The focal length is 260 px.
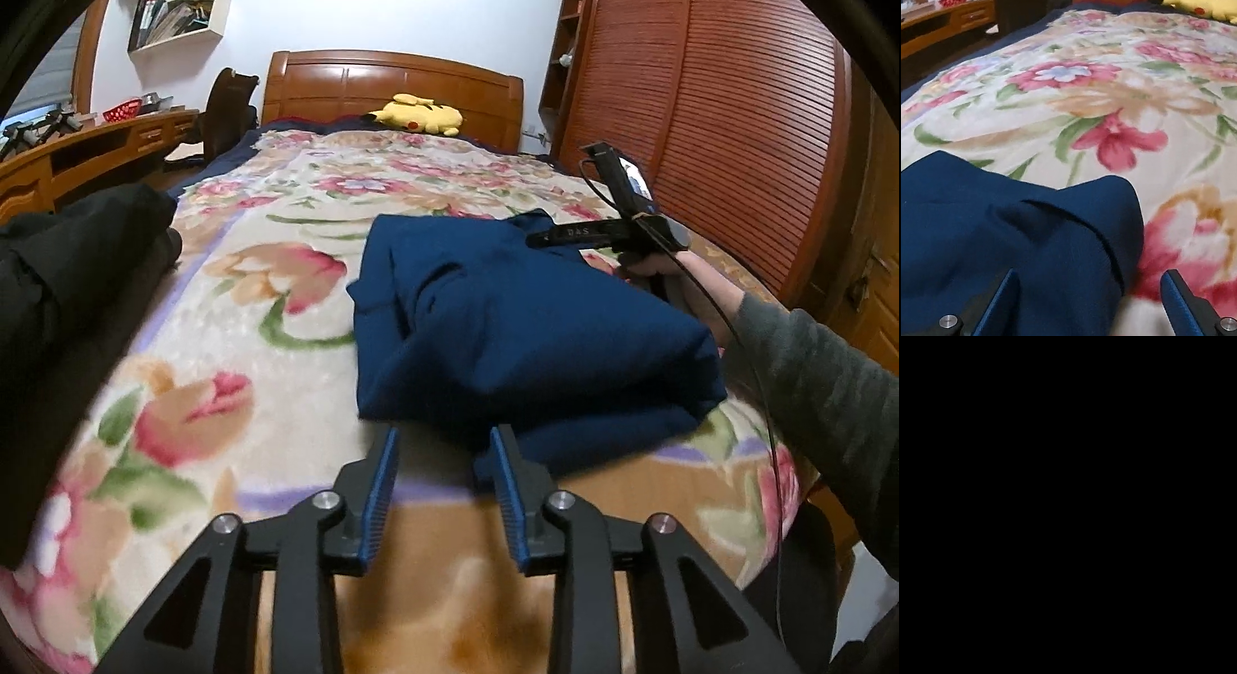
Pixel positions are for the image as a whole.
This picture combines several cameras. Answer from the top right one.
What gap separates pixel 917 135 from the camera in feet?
1.15

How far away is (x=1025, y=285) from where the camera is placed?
11.6 centimetres

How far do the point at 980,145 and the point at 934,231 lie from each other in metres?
0.16

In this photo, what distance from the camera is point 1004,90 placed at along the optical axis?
1.401ft

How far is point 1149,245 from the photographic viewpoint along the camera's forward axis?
168 mm

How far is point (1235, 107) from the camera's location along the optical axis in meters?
0.32

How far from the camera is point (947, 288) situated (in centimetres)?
12.0

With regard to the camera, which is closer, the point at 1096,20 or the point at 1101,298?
the point at 1101,298

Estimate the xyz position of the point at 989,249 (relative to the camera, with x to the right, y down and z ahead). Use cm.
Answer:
(-4.5, 4.3, 13.2)

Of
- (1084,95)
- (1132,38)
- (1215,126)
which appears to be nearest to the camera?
(1215,126)

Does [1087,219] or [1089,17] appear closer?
[1087,219]

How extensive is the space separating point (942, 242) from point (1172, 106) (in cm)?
31.5

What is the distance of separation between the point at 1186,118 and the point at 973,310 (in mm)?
310

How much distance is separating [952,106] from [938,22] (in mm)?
1104

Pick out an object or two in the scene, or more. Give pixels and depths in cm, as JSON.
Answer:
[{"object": "garment", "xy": [949, 261], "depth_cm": 12.9}]

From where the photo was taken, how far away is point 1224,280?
0.448 feet

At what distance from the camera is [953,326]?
0.07 metres

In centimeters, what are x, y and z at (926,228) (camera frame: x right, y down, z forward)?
(-9.8, 3.7, 15.1)
